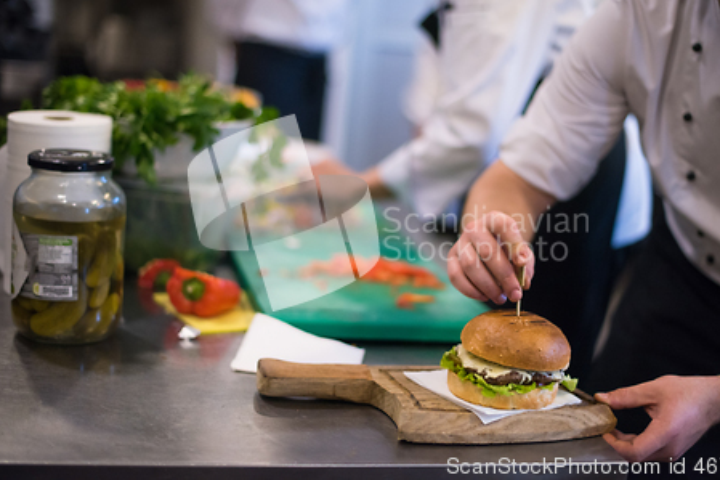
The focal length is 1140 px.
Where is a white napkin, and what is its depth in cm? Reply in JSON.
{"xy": [480, 411], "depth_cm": 114.1}
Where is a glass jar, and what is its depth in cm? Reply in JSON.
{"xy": [68, 248], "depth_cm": 122.3}
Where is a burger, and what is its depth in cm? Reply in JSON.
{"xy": [509, 362], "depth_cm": 116.9}
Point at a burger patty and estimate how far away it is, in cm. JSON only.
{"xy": [505, 373], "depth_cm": 116.8}
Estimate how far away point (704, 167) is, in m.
1.465
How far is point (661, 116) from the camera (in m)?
1.503
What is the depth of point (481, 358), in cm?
119.5
